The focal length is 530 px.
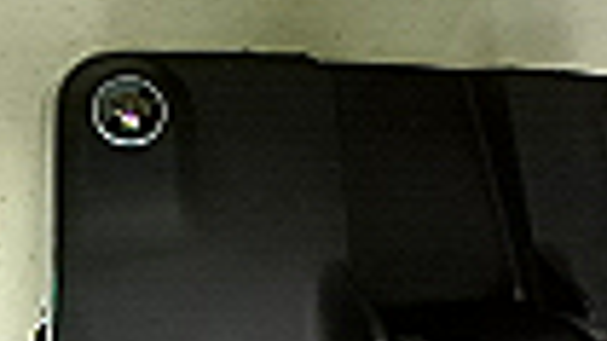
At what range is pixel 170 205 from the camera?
1.364 feet

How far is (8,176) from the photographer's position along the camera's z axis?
644mm

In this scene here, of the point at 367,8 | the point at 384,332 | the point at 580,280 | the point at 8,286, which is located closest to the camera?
the point at 384,332

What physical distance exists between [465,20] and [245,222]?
62.5cm

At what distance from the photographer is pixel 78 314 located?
38.8 cm

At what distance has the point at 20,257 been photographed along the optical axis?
25.26 inches

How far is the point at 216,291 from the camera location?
0.41 metres

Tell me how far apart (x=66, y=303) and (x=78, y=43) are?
0.40 meters

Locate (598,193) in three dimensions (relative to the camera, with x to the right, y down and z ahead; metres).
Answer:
(0.309, 0.024, 0.543)

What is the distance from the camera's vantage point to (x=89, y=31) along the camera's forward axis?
2.227 ft

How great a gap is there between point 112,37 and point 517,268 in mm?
559

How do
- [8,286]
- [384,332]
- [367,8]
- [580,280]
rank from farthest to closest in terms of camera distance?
[367,8] > [8,286] > [580,280] > [384,332]

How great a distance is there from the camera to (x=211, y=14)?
0.73 meters

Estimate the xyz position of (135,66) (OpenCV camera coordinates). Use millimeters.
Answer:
(-131, -82, 415)

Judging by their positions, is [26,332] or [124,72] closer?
[124,72]

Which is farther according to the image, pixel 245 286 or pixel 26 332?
pixel 26 332

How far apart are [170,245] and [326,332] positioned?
14.0cm

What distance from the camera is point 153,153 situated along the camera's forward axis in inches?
16.35

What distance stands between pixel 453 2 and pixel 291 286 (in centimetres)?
63.9

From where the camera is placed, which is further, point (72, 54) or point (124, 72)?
point (72, 54)

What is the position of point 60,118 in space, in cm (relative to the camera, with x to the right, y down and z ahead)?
(-18.3, -3.9, 40.1)

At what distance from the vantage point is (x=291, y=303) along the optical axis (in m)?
0.42

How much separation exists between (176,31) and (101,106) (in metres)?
0.34
